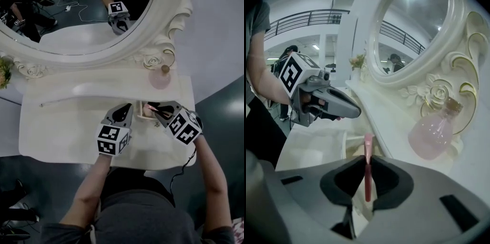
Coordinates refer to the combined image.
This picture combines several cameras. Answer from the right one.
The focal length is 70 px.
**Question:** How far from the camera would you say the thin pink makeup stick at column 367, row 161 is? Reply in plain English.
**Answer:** The range from the camera to the thin pink makeup stick at column 367, row 161 is 108 mm.

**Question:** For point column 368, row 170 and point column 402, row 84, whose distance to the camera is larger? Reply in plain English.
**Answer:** In this photo, of point column 368, row 170 and point column 402, row 84, the more distant one is point column 402, row 84.

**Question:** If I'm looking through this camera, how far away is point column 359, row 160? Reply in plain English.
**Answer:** The photo places point column 359, row 160 at a depth of 95 mm.

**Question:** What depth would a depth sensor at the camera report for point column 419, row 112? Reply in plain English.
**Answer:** Judging by eye, point column 419, row 112 is 172 mm from the camera.

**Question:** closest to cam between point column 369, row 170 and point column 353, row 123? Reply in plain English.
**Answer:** Of point column 369, row 170 and point column 353, row 123, the shallower in depth is point column 369, row 170.

